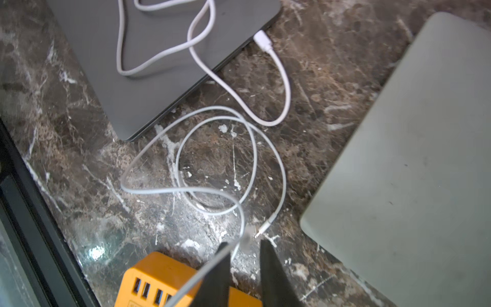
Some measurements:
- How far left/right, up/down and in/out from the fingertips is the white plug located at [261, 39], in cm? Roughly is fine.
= right: 2, up: 11, forward: 14
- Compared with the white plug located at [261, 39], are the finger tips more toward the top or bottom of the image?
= bottom
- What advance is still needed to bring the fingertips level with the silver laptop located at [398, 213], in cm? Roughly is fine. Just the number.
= 4
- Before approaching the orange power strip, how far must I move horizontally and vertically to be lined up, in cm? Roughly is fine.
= left: 8, down: 7
